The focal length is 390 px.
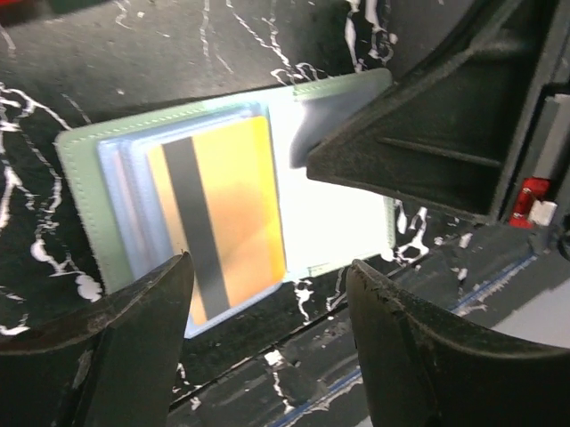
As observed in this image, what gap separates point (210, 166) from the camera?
163mm

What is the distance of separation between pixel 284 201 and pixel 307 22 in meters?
0.082

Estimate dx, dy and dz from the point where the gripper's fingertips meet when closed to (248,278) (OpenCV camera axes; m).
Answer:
(-0.011, 0.014, 0.043)

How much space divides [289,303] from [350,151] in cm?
10.6

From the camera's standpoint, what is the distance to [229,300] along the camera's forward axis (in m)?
0.191

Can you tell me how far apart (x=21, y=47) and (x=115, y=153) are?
0.046 meters

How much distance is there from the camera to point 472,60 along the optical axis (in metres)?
0.132

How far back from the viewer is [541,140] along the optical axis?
0.429ft

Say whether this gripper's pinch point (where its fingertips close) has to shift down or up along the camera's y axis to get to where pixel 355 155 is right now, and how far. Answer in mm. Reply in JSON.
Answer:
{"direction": "up", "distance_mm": 44}

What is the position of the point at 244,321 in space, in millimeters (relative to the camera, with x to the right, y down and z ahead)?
(-23, 62, 218)

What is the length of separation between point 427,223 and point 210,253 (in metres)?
0.156

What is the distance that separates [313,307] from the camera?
240 mm

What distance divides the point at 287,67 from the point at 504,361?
0.514ft

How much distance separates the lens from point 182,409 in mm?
224

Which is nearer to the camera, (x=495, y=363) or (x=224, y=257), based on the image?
(x=495, y=363)

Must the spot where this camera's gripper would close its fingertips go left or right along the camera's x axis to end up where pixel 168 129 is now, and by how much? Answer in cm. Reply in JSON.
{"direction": "left", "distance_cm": 4.0}

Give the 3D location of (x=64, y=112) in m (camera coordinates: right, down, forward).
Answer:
(-0.083, -0.038, 0.141)

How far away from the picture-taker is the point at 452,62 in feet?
0.427

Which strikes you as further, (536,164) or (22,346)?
(536,164)

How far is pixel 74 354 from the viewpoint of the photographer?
2.39 inches

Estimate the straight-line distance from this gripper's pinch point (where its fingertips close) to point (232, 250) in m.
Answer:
0.038

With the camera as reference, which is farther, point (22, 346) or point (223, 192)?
point (223, 192)

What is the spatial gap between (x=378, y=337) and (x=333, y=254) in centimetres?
11.0

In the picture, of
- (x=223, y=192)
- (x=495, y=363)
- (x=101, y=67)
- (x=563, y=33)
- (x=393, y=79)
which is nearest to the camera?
(x=495, y=363)

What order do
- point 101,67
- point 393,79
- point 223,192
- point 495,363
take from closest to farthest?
point 495,363 → point 101,67 → point 223,192 → point 393,79

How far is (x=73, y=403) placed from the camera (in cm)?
6.1

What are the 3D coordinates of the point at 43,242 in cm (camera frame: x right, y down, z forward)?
(-9.9, 1.2, 15.3)
